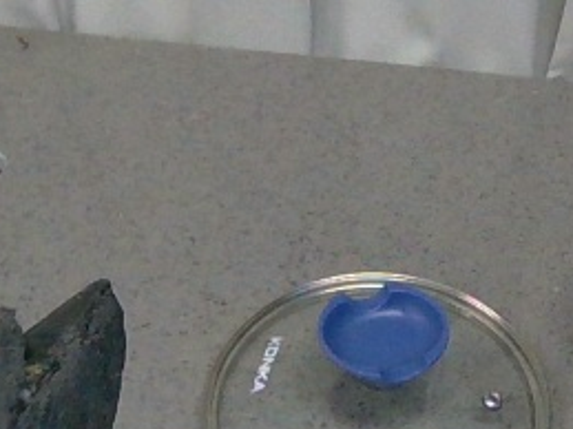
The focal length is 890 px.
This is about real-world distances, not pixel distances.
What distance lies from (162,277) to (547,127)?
312mm

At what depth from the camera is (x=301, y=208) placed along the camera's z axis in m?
0.577

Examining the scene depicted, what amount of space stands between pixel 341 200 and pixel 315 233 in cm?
3.9

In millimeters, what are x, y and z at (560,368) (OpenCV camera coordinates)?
(147, 82, 463)

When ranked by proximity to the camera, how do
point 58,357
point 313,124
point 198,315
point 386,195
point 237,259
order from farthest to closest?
point 313,124 > point 386,195 > point 237,259 > point 198,315 > point 58,357

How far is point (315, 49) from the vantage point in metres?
0.746

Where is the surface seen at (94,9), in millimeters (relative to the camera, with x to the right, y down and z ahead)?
(-161, -174, 765)

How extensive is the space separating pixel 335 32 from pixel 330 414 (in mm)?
384

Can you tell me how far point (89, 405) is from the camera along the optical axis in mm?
93

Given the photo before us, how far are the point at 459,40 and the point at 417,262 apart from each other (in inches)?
9.79

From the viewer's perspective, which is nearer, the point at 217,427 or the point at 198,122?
the point at 217,427

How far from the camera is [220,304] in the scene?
0.511 m

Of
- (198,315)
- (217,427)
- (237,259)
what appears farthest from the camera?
(237,259)

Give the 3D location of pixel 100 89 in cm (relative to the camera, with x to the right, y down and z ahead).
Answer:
(-14.2, -9.8, 70.2)

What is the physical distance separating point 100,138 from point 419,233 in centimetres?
24.4

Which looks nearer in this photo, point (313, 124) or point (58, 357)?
point (58, 357)

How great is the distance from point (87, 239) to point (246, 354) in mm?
143

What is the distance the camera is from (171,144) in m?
0.639

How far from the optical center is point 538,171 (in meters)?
0.608

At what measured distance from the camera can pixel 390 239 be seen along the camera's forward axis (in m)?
0.551

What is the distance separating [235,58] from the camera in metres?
0.738

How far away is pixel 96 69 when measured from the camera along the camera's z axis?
727 millimetres
